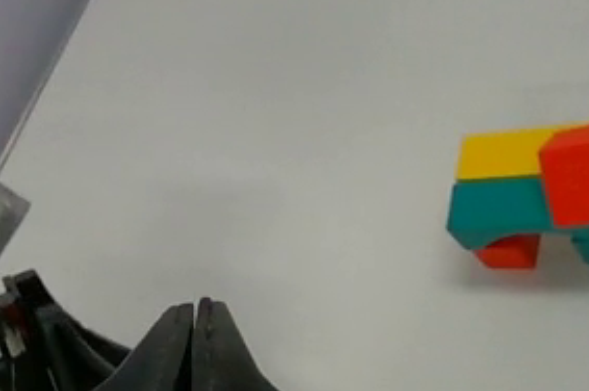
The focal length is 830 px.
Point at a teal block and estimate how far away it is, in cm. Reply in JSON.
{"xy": [492, 211], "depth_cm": 36.8}
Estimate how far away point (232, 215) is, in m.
0.539
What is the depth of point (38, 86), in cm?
83.3
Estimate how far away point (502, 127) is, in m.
0.443
